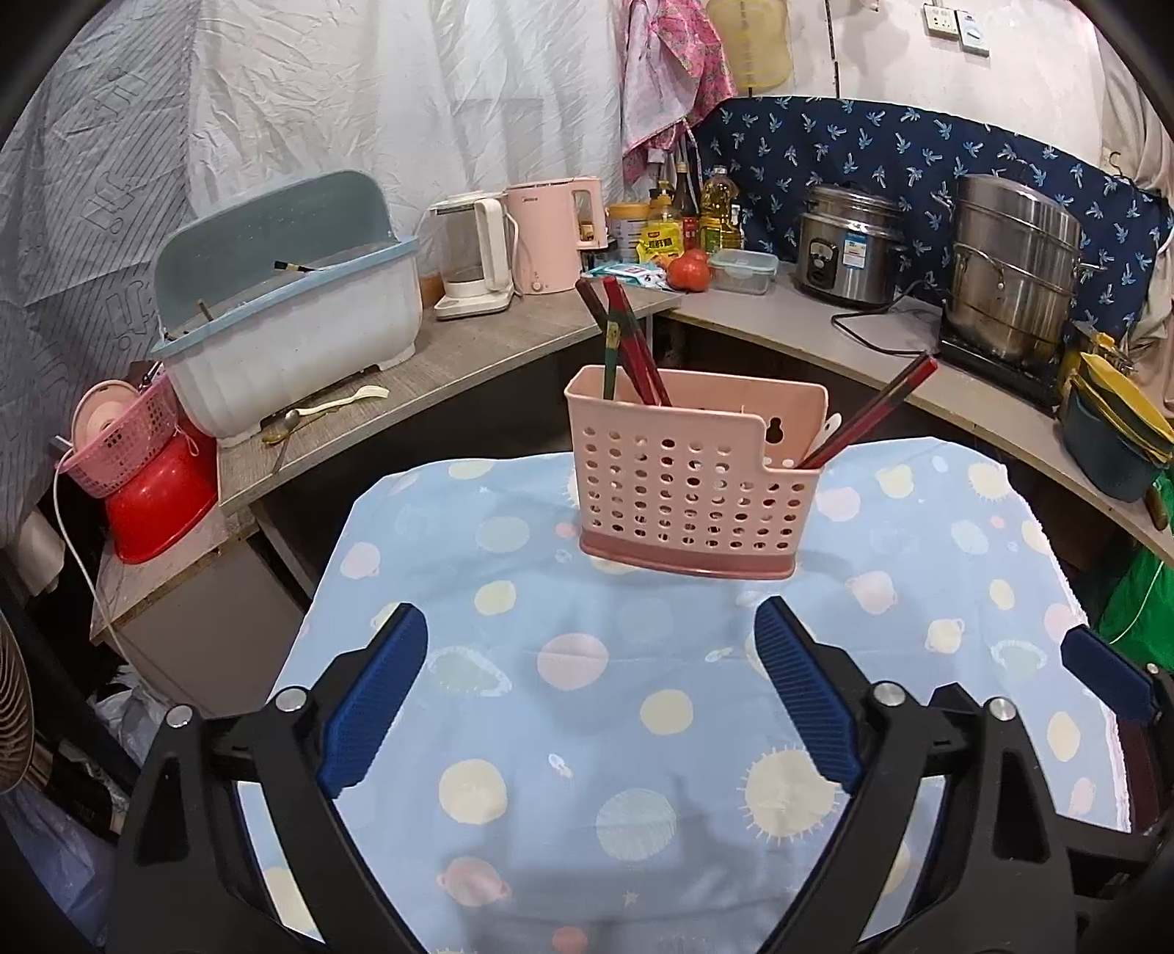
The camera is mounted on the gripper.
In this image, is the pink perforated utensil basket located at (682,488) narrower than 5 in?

no

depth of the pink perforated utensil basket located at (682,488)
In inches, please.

approx. 12.4 in

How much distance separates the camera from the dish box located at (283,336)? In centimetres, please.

approx. 45.6 cm

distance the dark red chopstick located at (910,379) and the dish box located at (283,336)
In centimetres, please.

approx. 63.2 cm

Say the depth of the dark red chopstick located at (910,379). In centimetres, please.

approx. 20.6 cm

